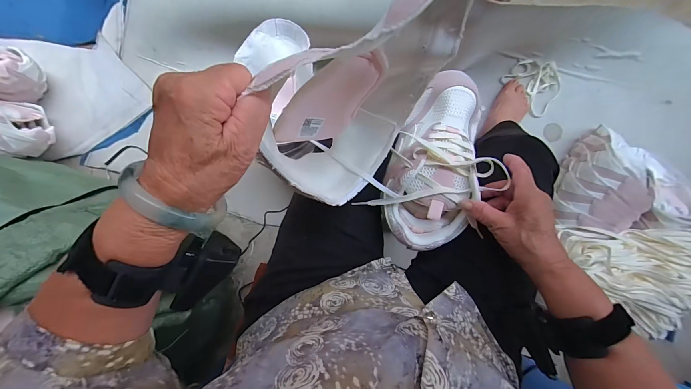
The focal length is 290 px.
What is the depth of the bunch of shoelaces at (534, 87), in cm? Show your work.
Edge pixels: (534, 58), (534, 117)
Physical size ≈ 15.4 cm
Size in the image = 117 − 58 = 59 px
Depth = focal length × physical size / size in the image = 290 × 15.4 / 59 = 75.7 cm
